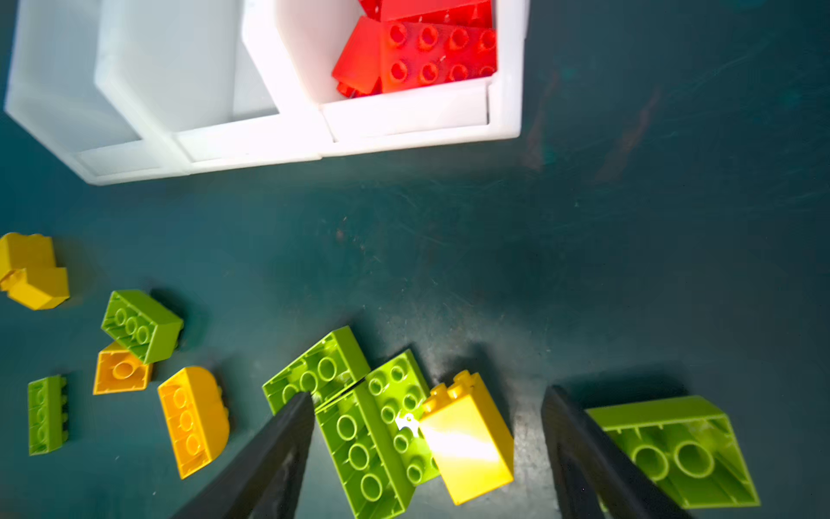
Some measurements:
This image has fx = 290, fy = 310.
**Question:** Gripper yanks the large green brick @ column 333, row 366 sideways, camera view: which way does it go, left or right?
**Answer:** Right

**Question:** A person facing toward the camera: which side of the yellow sloped lego @ column 194, row 409 is the large green brick @ column 333, row 366 on for them, left or right?
**Answer:** Left

**Question:** To centre the yellow sloped lego @ column 194, row 409 in the frame, would a left or right pan of the camera help?
**Answer:** Left

